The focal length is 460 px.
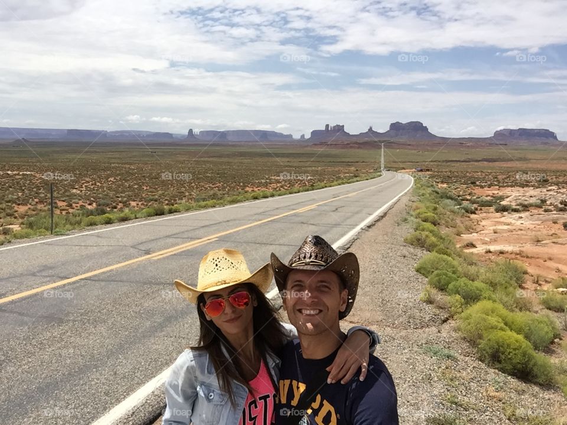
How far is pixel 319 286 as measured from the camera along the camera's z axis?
2219mm

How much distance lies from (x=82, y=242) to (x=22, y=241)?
1.47 meters

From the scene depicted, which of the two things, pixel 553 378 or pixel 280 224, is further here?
pixel 280 224

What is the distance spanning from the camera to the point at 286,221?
15.3 metres

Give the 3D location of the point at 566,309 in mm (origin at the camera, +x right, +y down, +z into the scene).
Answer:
(5306, 1824, 8680)

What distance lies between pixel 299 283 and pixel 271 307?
0.46 meters

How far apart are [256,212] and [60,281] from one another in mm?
11107

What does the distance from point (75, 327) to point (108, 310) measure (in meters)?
0.63

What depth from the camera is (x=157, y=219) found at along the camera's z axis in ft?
50.6

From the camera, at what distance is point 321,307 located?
7.15ft

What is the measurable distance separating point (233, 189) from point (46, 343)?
4076 cm

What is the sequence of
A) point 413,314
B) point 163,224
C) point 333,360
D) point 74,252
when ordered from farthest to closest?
point 163,224 → point 74,252 → point 413,314 → point 333,360

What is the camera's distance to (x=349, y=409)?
195 cm

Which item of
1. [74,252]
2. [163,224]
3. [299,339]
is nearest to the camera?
[299,339]

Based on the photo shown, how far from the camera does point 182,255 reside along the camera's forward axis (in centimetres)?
943

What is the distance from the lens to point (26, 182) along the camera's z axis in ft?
148

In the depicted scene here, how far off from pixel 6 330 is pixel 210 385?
4046 millimetres

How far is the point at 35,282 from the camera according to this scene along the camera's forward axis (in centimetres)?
710

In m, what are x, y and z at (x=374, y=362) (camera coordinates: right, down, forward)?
(0.41, 0.67, 2.08)

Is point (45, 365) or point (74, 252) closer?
point (45, 365)

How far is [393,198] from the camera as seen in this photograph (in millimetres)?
26031

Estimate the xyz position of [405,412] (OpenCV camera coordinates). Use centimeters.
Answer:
(101, 166, 384)

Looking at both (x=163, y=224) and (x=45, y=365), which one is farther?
(x=163, y=224)
